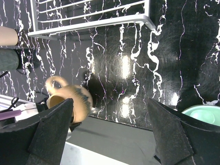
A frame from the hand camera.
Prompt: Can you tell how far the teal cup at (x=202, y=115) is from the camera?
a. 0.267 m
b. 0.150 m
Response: a.

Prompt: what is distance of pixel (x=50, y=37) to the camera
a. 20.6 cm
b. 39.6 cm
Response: b.

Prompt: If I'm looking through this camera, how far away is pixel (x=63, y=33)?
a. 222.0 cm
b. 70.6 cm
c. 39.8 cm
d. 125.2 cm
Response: c.

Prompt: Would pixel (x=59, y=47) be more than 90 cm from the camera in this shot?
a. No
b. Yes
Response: a.

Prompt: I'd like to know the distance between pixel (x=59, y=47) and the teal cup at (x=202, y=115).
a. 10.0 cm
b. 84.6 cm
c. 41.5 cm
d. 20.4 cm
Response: c.

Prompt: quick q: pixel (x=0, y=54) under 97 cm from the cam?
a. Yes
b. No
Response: a.

